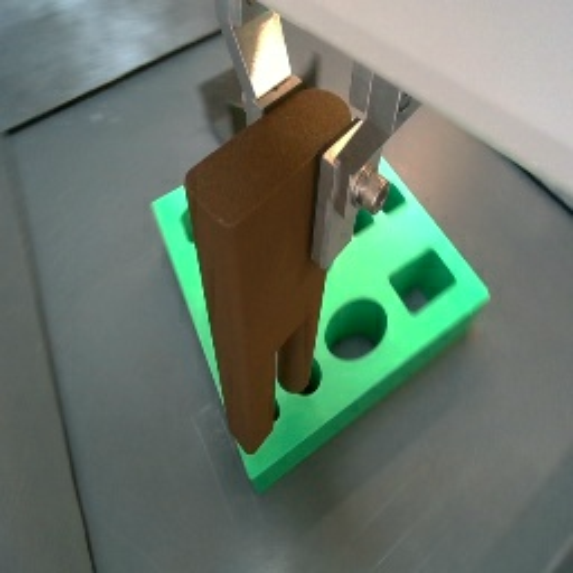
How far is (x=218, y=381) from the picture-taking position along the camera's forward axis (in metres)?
0.277

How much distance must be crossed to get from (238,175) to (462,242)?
0.344 metres

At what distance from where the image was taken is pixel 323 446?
30.2 centimetres

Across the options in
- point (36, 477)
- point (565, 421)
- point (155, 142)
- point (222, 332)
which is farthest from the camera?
point (155, 142)

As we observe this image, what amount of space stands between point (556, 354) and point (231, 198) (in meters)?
0.357

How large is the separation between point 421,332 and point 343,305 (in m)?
0.066

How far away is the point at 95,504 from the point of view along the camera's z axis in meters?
0.289

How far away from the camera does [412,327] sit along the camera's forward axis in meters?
0.289

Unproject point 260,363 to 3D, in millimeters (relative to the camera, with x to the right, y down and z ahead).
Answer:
(-9, 27, 167)

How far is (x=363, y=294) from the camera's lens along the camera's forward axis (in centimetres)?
30.4

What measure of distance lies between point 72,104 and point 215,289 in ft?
1.691

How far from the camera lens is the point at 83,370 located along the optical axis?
0.338 metres

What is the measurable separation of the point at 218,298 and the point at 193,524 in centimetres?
20.8

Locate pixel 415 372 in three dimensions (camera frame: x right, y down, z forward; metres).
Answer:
(0.126, 0.059, 0.326)

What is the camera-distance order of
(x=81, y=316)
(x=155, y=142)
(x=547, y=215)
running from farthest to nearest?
(x=155, y=142) → (x=547, y=215) → (x=81, y=316)

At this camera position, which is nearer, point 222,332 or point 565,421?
point 222,332

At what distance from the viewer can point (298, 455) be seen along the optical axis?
27.8 cm

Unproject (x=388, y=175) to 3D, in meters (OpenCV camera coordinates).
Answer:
(0.111, -0.087, 0.359)

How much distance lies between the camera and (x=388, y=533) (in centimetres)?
27.3

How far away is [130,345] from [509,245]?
1.338 ft

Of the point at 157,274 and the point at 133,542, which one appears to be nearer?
the point at 133,542

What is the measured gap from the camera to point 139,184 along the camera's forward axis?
1.437ft
